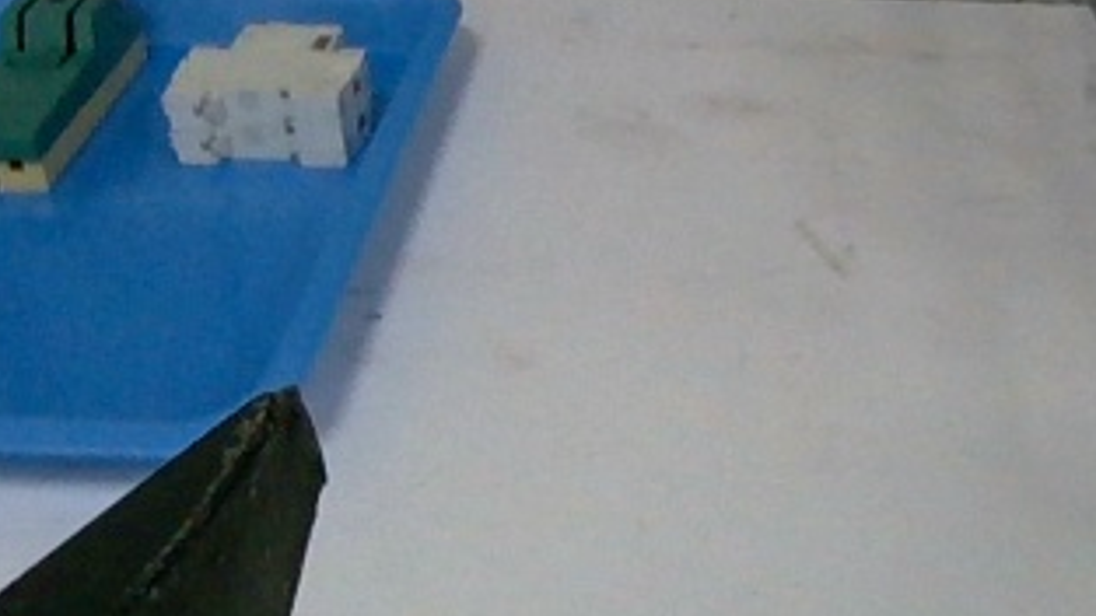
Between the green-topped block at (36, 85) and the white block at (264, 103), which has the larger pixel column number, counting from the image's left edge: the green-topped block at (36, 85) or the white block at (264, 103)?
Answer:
The white block
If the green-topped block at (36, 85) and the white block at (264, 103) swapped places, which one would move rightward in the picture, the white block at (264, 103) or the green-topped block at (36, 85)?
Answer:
The green-topped block
